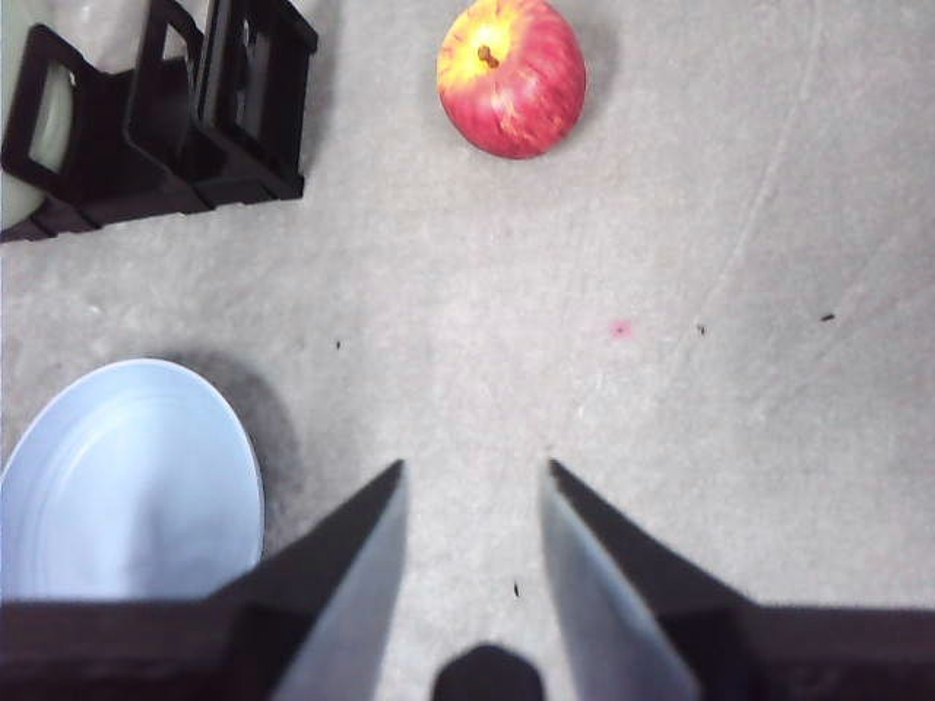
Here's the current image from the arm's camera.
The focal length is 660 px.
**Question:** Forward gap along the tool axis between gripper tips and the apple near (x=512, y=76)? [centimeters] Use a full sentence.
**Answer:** The forward distance from the fingertips along the tool axis to the apple near (x=512, y=76) is 22.2 centimeters.

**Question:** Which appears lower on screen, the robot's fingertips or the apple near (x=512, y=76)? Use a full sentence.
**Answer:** The robot's fingertips are lower in the picture.

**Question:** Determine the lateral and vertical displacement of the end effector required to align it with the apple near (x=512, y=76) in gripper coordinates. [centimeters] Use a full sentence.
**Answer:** The in-plane displacement from the gripper axis to the apple near (x=512, y=76) amounts to 1.6 centimeters to the right and 7.9 centimeters up.

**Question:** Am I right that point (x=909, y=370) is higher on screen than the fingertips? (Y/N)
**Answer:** Y.

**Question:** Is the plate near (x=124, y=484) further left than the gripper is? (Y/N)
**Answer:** Y

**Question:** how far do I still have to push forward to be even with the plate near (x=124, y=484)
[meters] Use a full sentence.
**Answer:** Counting only the direction the gripper points, the plate near (x=124, y=484) is ahead of the jaw tips by 0.240 meters.

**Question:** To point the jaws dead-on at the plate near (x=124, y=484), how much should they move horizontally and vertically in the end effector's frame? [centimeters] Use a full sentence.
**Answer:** To line the gripper up with the plate near (x=124, y=484) in its own frame, it should move 22.0 centimeters to the left and 15.6 centimeters down.

